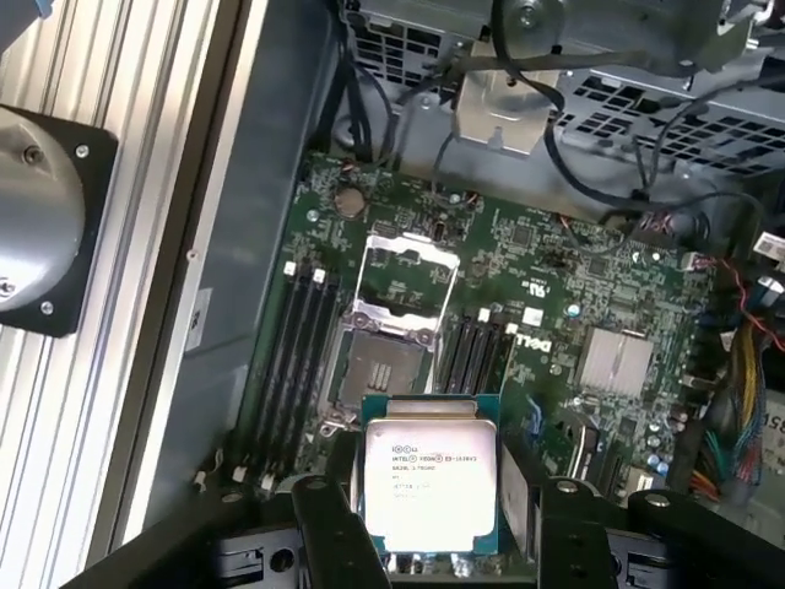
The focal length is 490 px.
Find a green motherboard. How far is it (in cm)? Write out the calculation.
Location: (579, 334)
Edges: (266, 306), (682, 402)
Apparent size = √((682 − 266)² + (402 − 306)²) = 427 px
Real size ≈ 30.5 cm
Depth = focal length × real size / apparent size = 490 × 30.5 / 427 = 35.0 cm
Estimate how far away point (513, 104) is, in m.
0.26
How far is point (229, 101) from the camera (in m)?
0.19
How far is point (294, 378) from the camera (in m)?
0.34
